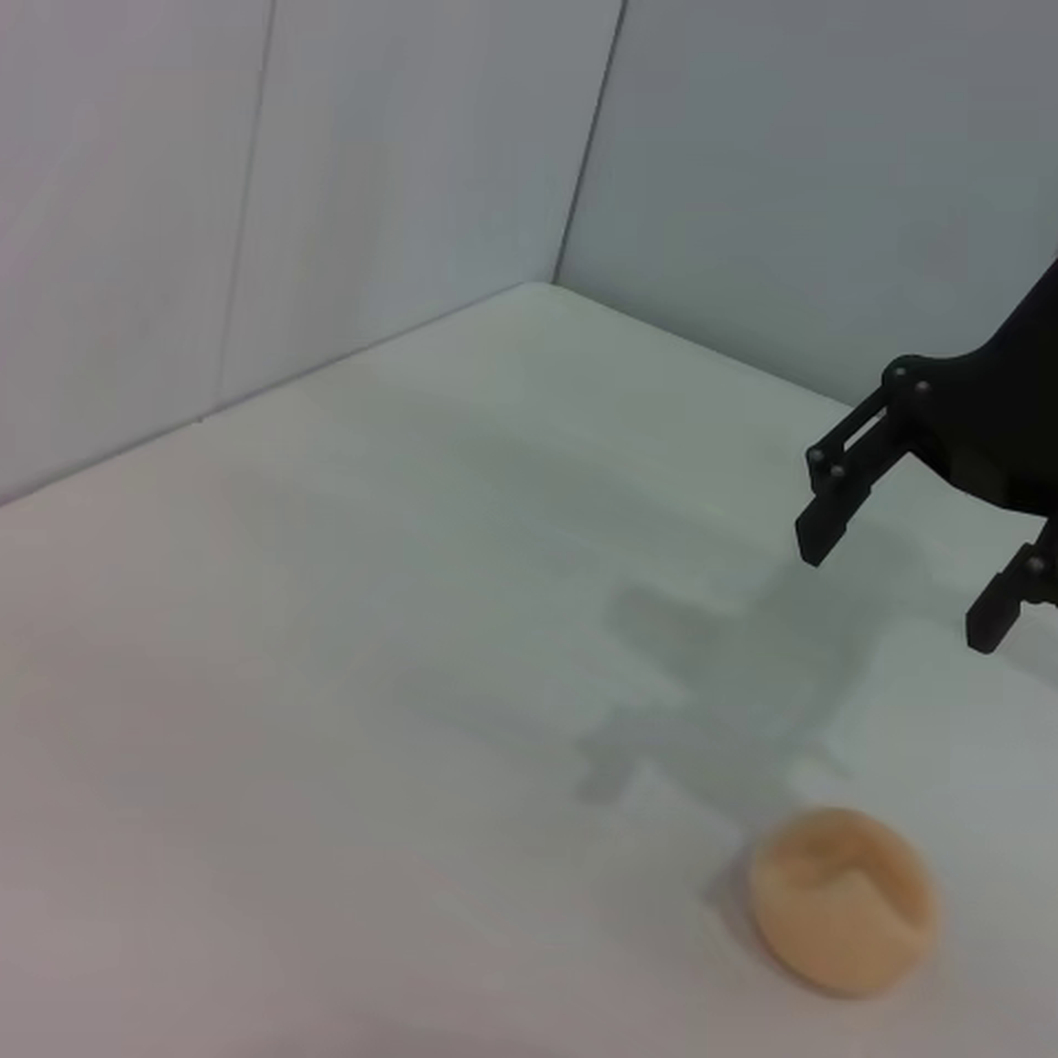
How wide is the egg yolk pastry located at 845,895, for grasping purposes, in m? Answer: 0.070 m
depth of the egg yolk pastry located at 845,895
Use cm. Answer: 47.7 cm
